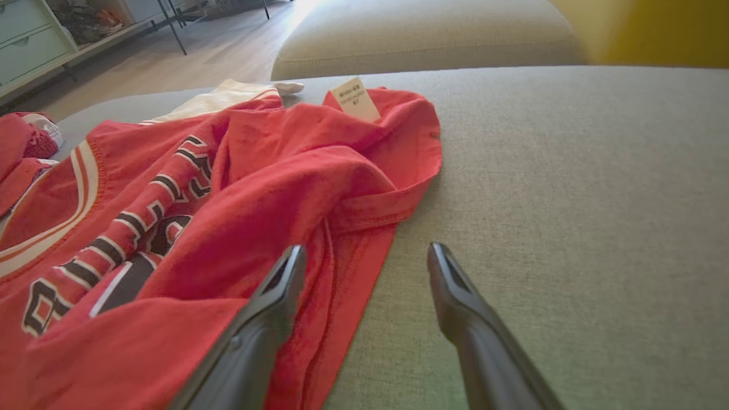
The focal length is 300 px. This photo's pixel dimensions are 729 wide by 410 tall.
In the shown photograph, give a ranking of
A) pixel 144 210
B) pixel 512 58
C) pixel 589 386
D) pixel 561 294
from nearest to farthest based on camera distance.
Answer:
pixel 589 386
pixel 561 294
pixel 144 210
pixel 512 58

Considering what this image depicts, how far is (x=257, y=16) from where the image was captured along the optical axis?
2.121 metres

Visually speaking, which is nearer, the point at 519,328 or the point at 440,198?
the point at 519,328

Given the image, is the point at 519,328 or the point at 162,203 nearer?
the point at 519,328

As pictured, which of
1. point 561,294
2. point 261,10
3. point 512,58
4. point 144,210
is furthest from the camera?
point 261,10

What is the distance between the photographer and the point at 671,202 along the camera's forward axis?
0.166 meters

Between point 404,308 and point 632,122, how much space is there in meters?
0.225

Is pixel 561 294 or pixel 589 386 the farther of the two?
pixel 561 294

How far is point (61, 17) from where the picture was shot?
163.1 centimetres

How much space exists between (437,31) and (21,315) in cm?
58.3

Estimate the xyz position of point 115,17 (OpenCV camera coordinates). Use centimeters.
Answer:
(-157.7, -119.1, 182.4)

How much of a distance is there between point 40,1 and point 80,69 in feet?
1.964

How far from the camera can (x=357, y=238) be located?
0.169 metres

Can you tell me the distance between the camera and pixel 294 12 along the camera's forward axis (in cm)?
204.7

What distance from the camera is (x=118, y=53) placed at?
6.783ft

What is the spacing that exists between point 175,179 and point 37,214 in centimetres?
12.1

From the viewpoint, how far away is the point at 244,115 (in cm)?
20.9

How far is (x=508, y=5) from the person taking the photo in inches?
21.15

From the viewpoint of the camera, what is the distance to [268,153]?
19.3cm

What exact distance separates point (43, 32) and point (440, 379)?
235.0 centimetres

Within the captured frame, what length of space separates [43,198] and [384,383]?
267 millimetres

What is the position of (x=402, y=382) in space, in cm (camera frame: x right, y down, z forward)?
(1.5, 7.2, 12.4)

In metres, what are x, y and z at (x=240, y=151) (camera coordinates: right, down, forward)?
(-0.081, -0.035, 0.198)
